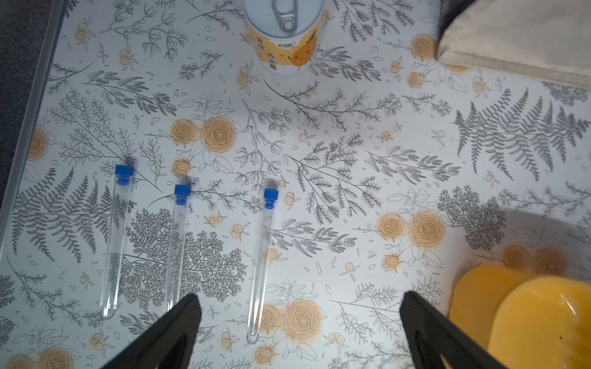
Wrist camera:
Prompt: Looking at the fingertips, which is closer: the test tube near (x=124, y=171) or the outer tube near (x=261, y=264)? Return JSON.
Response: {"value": "outer tube"}

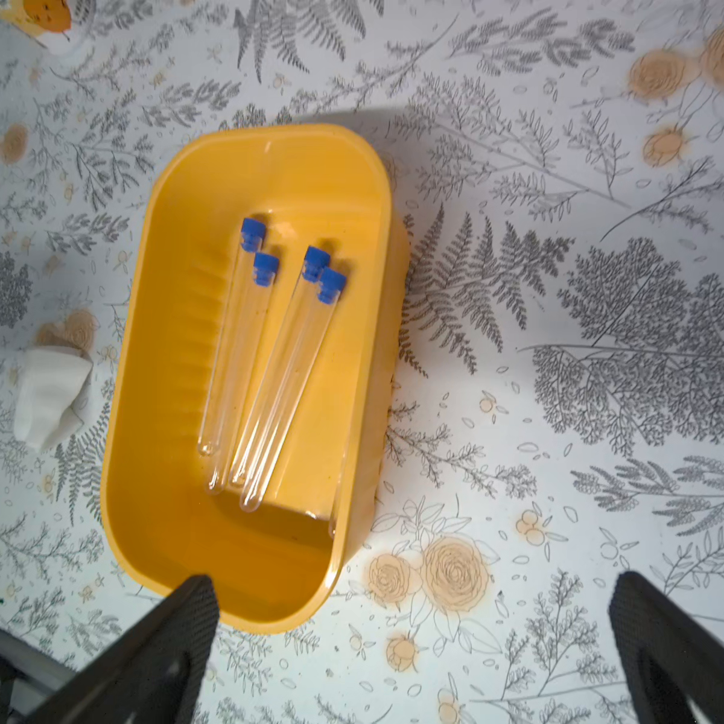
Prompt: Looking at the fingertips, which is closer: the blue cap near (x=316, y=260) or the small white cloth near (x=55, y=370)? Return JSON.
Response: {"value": "blue cap"}

